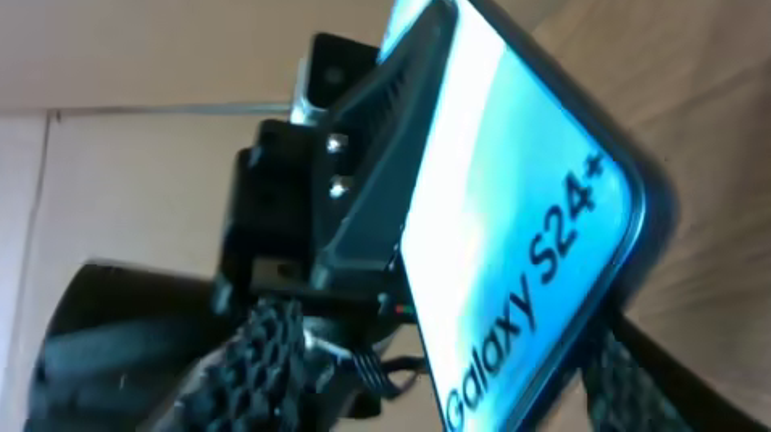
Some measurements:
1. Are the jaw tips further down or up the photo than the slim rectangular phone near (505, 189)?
The jaw tips are further down in the photo.
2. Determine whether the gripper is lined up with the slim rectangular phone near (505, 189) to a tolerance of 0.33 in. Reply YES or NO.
NO
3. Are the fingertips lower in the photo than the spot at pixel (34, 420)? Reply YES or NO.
NO.
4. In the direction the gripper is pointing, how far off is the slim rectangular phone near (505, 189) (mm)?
21 mm from the fingertips.
